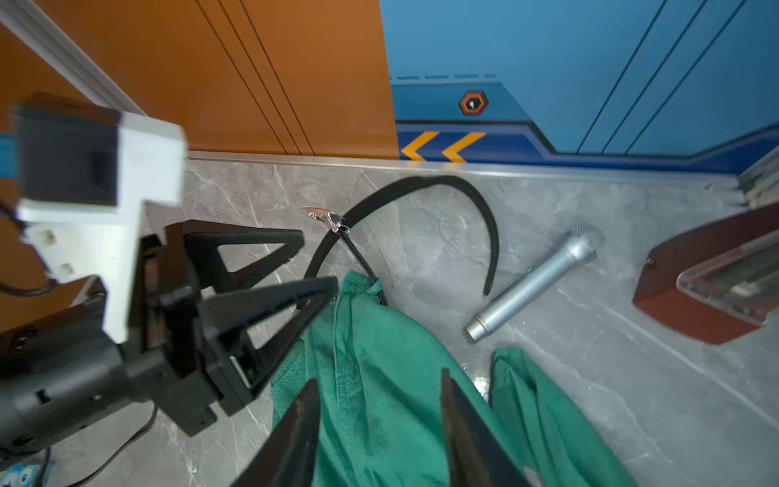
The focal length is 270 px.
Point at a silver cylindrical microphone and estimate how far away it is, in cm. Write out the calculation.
Location: (580, 244)
Opposite edges: (463, 331), (600, 230)
Apparent size = sqrt((600 - 463)**2 + (331 - 230)**2) = 170 px
Real size ~ 23.4 cm
Distance = focal length * real size / apparent size = 270 * 23.4 / 170 = 37.2 cm
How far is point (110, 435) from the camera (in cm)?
41.0
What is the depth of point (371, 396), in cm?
30.0
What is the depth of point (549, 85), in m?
0.402
